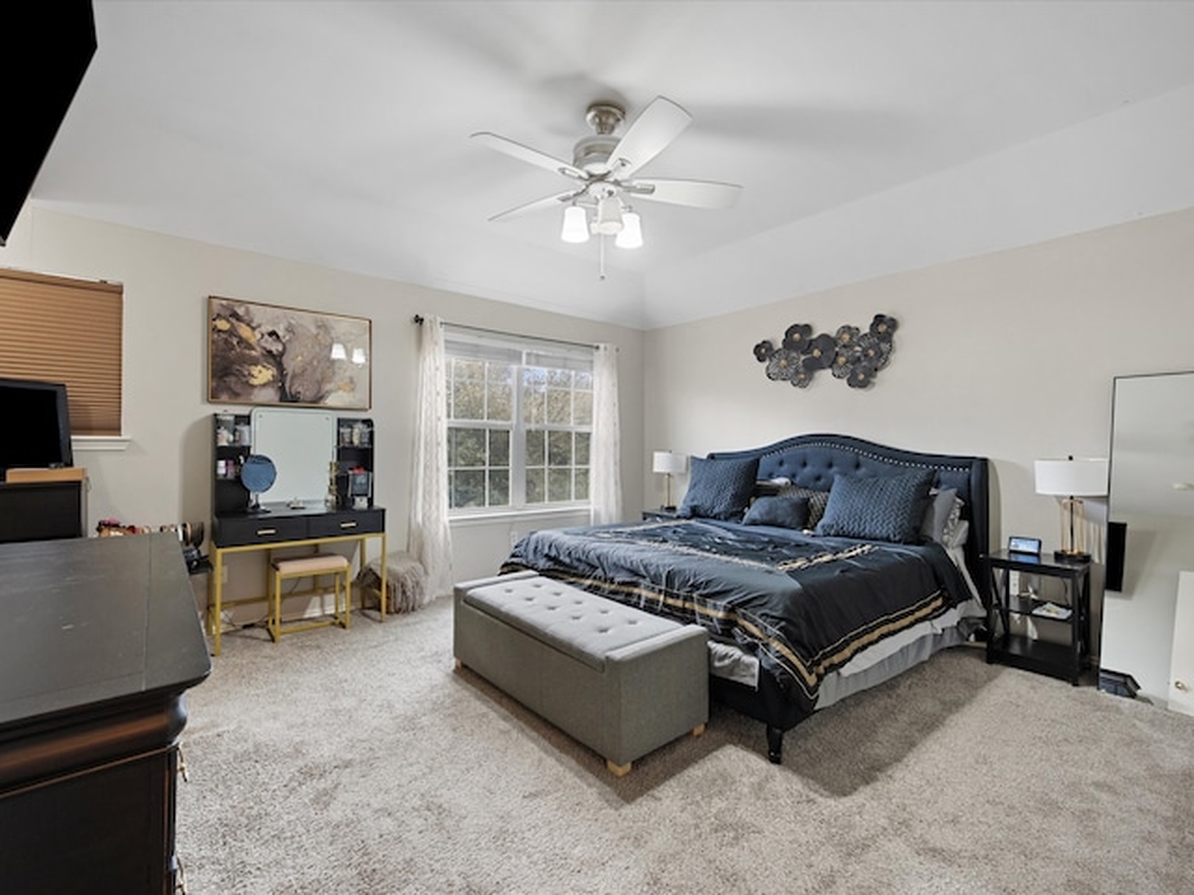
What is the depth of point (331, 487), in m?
4.109
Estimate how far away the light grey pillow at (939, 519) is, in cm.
363.9
